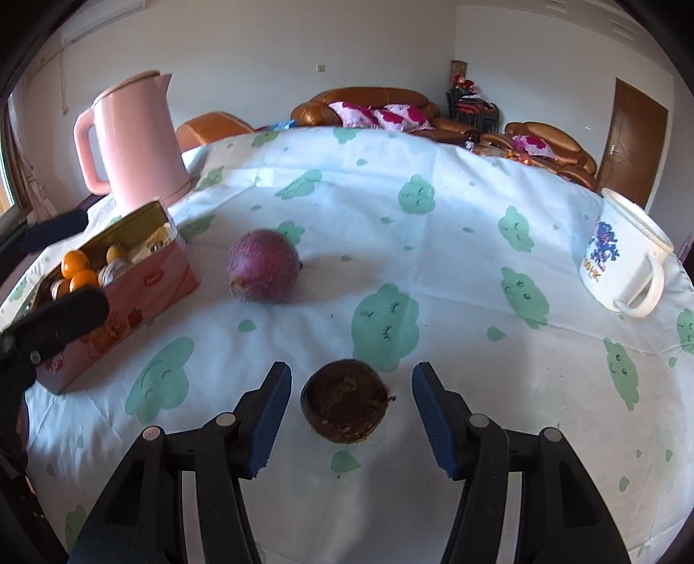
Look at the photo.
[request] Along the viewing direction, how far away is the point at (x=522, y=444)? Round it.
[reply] ~6 centimeters.
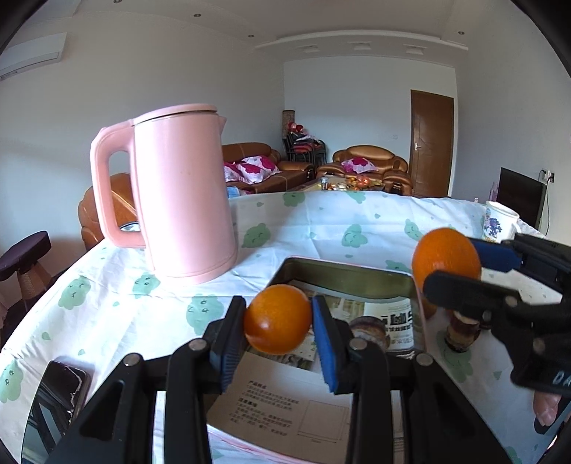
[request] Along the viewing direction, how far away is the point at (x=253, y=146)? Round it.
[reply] ~334 centimeters.
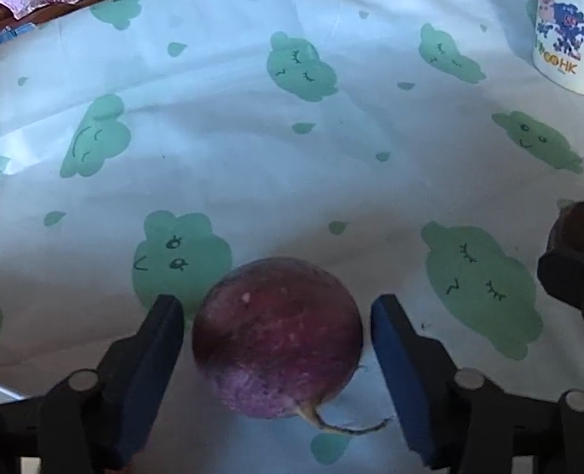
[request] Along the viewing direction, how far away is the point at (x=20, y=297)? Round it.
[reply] ~16 centimeters.
